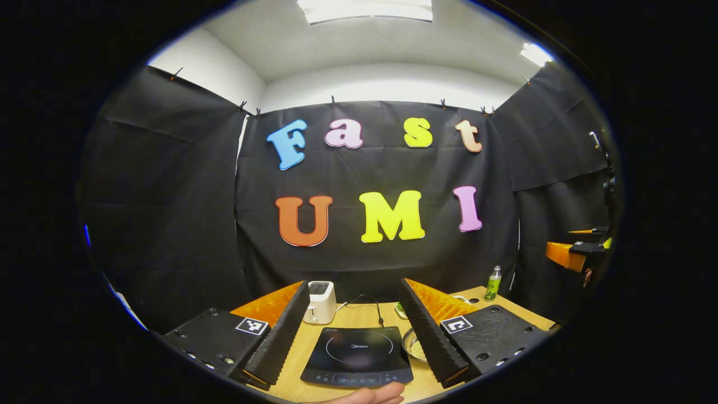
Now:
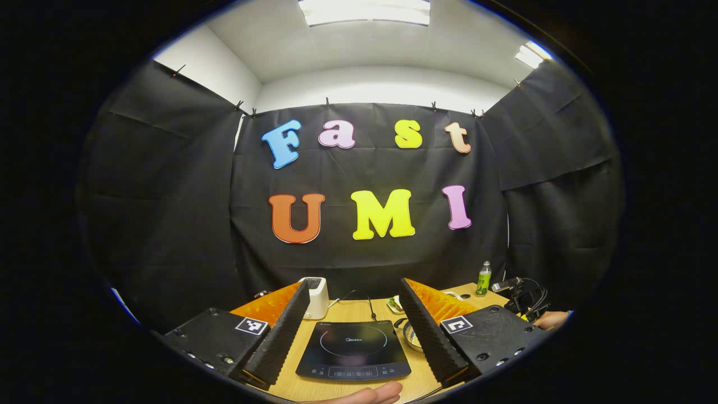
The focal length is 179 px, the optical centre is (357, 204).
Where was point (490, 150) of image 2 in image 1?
[501, 149]
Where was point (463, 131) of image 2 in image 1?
[474, 129]
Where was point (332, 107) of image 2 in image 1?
[338, 106]
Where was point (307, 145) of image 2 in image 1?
[313, 145]
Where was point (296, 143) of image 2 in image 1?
[302, 144]
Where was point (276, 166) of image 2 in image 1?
[282, 167]
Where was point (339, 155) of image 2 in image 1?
[347, 155]
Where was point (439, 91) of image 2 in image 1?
[448, 88]
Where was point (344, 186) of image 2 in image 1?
[352, 187]
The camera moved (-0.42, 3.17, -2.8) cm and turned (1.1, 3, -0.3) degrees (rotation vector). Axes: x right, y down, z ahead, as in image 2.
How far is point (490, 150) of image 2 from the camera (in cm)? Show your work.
Same point in image 1: (501, 149)
Lens distortion: too large to triangulate
Depth ≈ 107.1 cm
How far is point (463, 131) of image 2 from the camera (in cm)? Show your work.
Same point in image 1: (474, 129)
Lens distortion: too large to triangulate
Depth ≈ 111.4 cm
